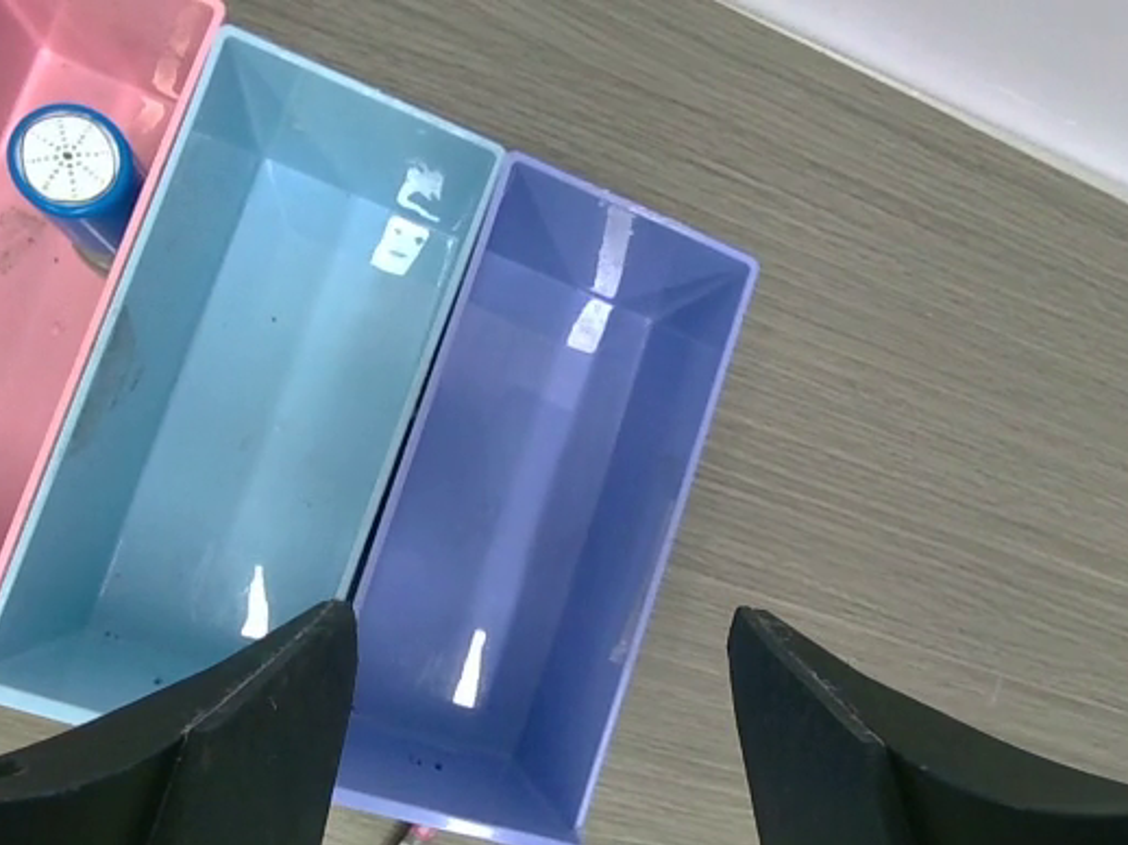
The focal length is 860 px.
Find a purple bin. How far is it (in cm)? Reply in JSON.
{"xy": [538, 495], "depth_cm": 28.8}
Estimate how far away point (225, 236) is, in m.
0.259
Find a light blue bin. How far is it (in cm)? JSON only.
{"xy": [225, 458], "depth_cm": 26.7}
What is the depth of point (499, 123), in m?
0.289
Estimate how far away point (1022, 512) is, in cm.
32.9
